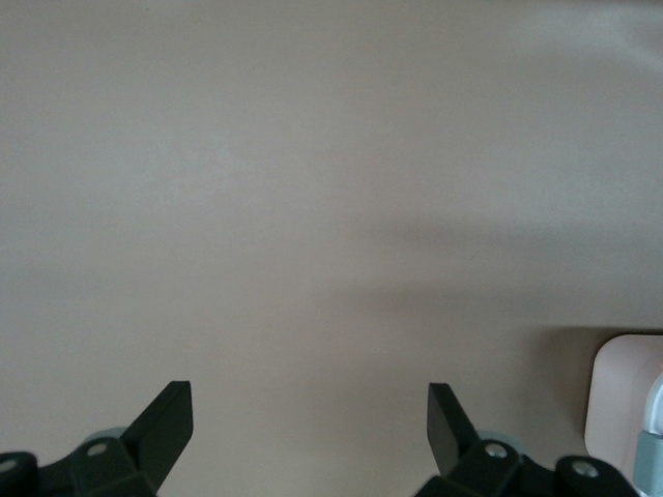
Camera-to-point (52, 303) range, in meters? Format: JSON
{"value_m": 0.551}

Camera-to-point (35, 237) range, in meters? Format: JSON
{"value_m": 0.540}

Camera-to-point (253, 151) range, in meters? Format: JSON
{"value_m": 0.525}

